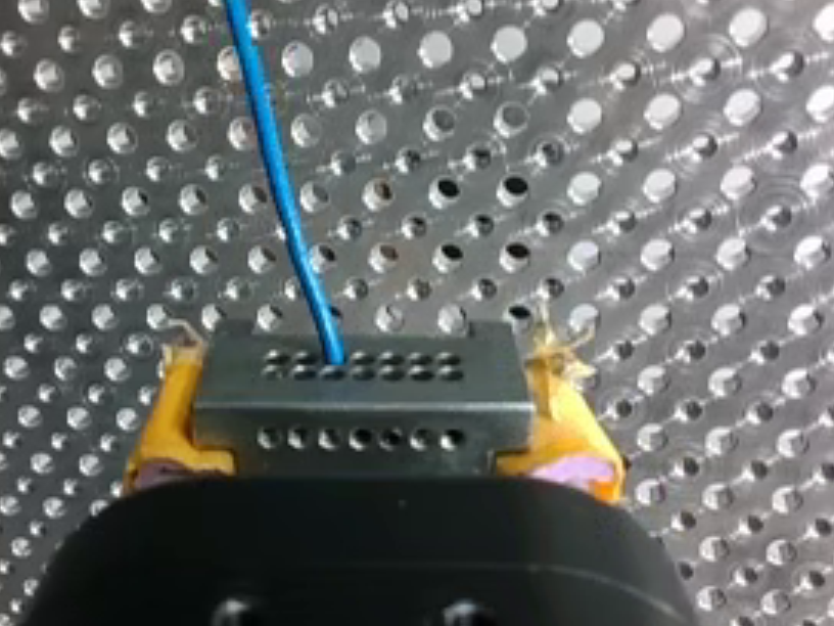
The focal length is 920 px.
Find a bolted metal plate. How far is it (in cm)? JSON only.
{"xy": [666, 142], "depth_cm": 25.0}
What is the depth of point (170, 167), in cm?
28.7
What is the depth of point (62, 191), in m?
0.299
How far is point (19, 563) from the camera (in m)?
0.370
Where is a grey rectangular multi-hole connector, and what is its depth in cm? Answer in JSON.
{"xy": [418, 409], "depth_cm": 11.6}
